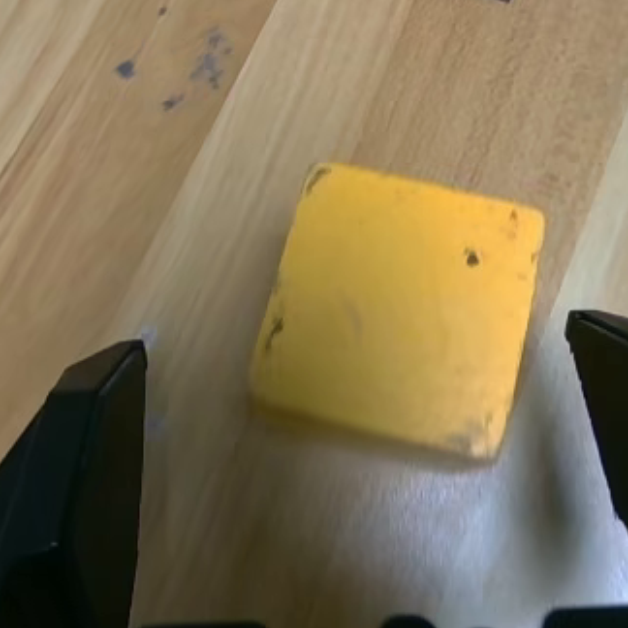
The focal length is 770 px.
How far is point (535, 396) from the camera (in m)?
0.15
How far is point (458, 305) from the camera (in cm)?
12.0
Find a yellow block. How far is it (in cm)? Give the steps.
Location: (396, 316)
Endpoints: (370, 430), (430, 184)
Apparent size = sqrt((430 - 370)^2 + (430 - 184)^2) = 253 px
Actual size: about 4.2 cm
Depth = focal length * actual size / apparent size = 770 * 4.2 / 253 = 12.8 cm
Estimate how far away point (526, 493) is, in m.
0.14
